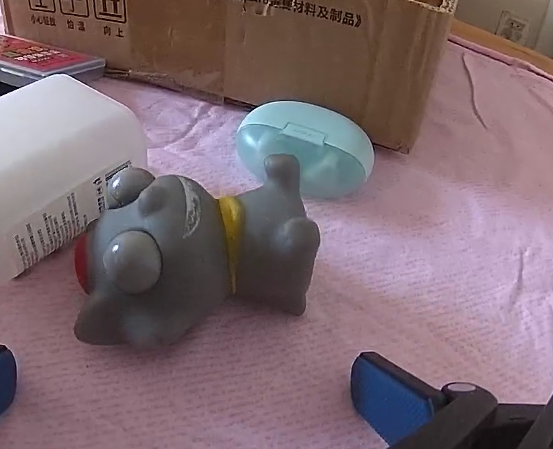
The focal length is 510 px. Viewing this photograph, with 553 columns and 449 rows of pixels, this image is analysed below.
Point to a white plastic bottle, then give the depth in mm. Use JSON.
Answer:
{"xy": [14, 174], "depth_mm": 145}

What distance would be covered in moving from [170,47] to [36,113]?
0.323 feet

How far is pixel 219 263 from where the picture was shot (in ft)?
0.477

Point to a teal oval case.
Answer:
[303, 146]

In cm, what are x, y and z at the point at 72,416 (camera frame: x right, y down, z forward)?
(-5.6, 5.5, 13.1)

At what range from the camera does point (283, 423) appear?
0.142 m

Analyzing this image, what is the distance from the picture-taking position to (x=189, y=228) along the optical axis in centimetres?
13.9

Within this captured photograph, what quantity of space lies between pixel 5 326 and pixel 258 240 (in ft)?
0.281

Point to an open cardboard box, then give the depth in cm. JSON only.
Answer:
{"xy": [237, 35], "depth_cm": 23.0}

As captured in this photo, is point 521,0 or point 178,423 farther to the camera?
point 521,0

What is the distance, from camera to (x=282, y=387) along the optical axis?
151 mm

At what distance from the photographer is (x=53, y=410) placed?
13.1 centimetres

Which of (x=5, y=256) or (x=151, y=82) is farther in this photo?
(x=151, y=82)

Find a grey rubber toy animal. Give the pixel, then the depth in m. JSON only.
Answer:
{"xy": [189, 251], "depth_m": 0.138}

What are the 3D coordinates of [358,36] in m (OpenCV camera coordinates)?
(0.037, -0.079, 0.210)

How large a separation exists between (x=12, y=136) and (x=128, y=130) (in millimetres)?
41

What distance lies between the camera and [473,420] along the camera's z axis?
0.081 metres

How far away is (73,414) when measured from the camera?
132mm

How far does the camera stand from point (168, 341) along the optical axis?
14.5 cm

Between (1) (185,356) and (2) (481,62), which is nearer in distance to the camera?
(1) (185,356)

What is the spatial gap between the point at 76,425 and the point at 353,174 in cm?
14.0
